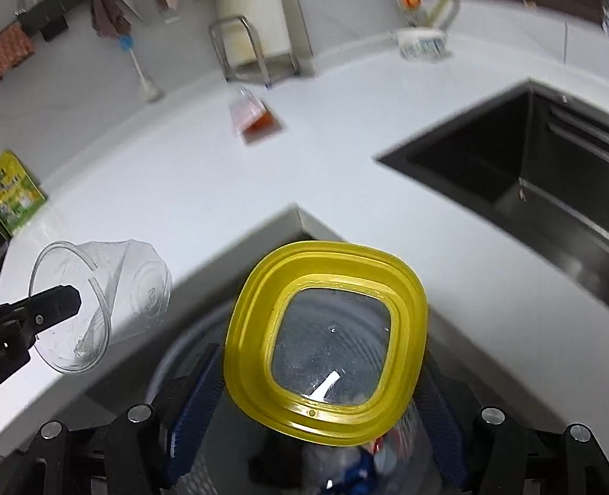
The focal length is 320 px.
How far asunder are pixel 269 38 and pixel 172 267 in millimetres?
458

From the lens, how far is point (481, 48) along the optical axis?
0.528m

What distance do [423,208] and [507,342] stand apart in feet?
0.437

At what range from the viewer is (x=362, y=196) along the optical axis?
28.5 cm

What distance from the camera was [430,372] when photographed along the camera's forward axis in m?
0.090

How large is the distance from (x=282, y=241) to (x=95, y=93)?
622 millimetres

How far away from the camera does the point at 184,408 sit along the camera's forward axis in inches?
2.90

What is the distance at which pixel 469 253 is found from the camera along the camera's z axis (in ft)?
0.705

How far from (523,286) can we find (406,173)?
0.512 feet

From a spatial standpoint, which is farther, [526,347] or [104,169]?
[104,169]

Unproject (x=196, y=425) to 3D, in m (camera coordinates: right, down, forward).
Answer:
(-0.031, 0.050, 0.079)

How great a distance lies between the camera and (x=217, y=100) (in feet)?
2.041

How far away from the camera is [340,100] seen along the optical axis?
1.508 feet

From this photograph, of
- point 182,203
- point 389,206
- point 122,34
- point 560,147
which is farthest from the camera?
point 122,34

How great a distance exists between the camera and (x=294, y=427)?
0.320 ft

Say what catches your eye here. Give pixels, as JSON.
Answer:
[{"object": "yellow-rimmed lid", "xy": [327, 342]}]

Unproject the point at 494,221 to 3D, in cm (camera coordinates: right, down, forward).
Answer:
(15.3, -2.4, 23.0)
